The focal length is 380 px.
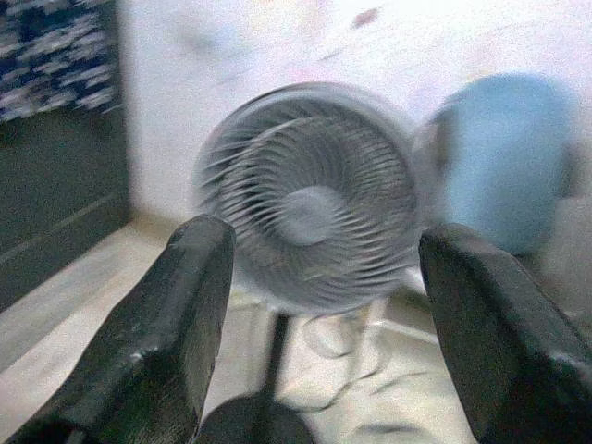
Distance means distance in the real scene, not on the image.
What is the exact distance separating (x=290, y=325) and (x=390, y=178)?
343mm

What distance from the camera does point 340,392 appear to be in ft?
3.066

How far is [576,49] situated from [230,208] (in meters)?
0.932

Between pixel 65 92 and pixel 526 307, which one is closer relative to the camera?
pixel 526 307

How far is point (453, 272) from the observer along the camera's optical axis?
0.081 metres

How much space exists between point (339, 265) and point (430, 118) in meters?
0.762

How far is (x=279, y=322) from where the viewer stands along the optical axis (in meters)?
0.615

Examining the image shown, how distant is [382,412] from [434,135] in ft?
2.285

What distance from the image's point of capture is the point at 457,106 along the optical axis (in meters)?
0.949

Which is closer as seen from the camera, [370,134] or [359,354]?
[370,134]

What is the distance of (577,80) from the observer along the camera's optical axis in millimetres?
895

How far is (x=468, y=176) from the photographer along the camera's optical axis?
918 millimetres

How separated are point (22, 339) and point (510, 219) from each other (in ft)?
3.974

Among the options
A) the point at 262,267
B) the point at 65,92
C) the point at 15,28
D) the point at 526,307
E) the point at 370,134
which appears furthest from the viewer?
the point at 65,92

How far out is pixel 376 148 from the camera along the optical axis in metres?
0.370

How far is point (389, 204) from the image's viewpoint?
0.383 meters

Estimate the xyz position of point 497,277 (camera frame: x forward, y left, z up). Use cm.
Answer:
(6.9, -3.7, -1.1)

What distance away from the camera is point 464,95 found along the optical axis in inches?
37.26

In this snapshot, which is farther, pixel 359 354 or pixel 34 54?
pixel 359 354

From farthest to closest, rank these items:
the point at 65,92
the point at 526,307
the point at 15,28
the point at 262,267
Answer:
the point at 65,92
the point at 15,28
the point at 262,267
the point at 526,307

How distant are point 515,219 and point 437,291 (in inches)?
37.50

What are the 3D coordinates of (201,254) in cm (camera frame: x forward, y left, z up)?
(7.5, 1.9, -0.7)

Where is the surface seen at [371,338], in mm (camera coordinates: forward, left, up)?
(964, -193, -304)
